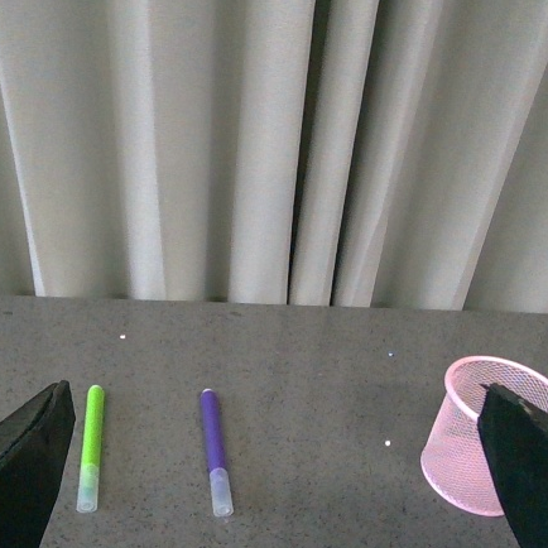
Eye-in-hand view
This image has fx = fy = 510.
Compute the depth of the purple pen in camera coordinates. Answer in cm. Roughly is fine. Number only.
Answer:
48
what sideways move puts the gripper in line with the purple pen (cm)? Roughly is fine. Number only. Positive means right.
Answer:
-2
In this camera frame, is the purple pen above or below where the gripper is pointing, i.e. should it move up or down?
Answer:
down
